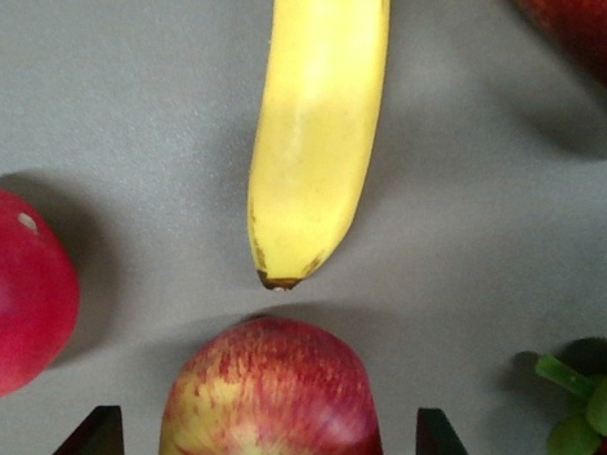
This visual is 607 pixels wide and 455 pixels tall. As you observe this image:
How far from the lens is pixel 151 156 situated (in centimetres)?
18.3

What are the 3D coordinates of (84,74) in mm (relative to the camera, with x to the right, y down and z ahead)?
(-78, -55, 179)

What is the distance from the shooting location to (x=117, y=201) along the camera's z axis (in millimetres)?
185

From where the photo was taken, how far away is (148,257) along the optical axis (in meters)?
0.188

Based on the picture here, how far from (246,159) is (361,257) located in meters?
0.055

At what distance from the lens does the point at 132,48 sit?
17.7 cm

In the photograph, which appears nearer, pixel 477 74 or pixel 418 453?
pixel 418 453

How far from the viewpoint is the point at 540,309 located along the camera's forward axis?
0.605 feet

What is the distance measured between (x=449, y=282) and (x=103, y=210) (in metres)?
0.131

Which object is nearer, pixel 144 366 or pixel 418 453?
pixel 418 453

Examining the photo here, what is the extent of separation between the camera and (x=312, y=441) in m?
0.133

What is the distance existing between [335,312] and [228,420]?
0.067m

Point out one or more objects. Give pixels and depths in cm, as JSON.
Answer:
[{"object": "banana", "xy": [315, 114], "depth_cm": 14.4}, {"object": "apple", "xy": [271, 442], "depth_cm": 13.2}]

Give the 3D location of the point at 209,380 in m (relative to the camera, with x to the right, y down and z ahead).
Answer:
(-0.027, 0.044, 0.141)

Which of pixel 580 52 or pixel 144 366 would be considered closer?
pixel 580 52

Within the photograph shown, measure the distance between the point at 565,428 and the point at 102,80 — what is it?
0.661 ft

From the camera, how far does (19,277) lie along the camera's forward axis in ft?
0.462

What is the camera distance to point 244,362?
14.2 cm
